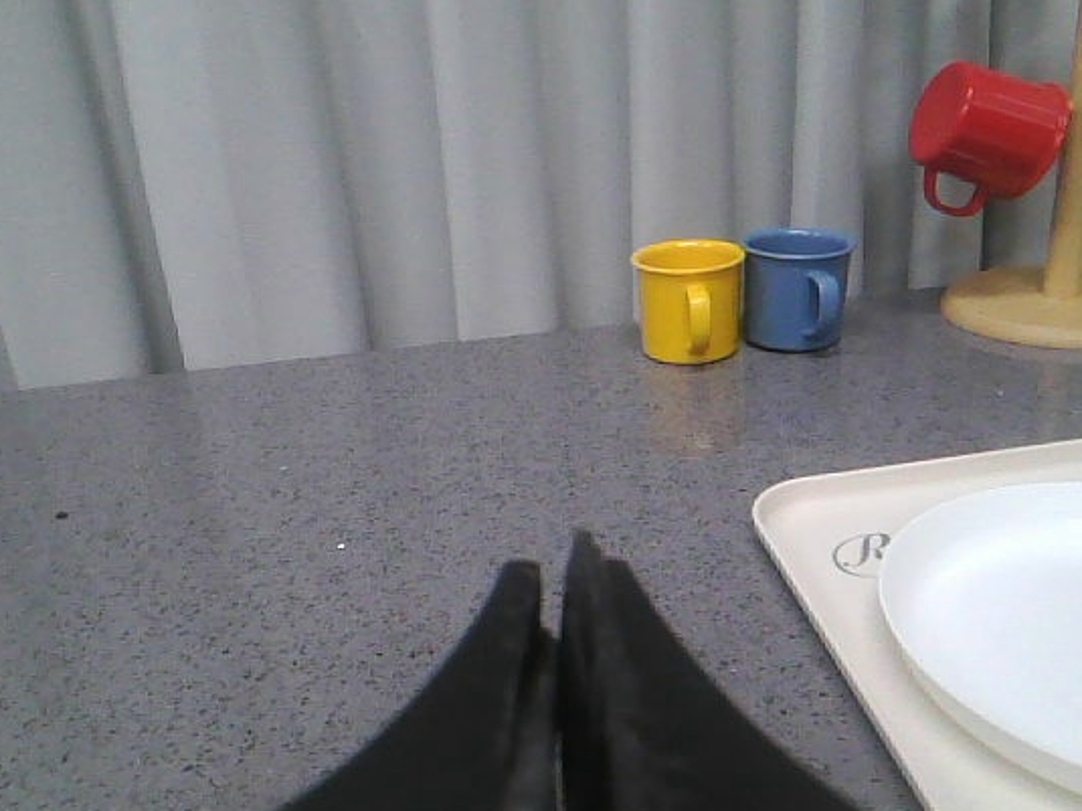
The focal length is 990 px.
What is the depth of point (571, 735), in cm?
10.2
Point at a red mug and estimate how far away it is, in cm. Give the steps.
Location: (987, 126)
Endpoints: (968, 214), (1002, 73)
Apparent size = sqrt((1002 - 968)**2 + (214 - 73)**2) = 145 px
Actual size ~ 9.2 cm
Depth = focal length * actual size / apparent size = 990 * 9.2 / 145 = 62.8 cm
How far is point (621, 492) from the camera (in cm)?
51.6
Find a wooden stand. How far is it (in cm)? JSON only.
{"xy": [1064, 306], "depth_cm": 69.3}
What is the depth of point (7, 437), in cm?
63.7
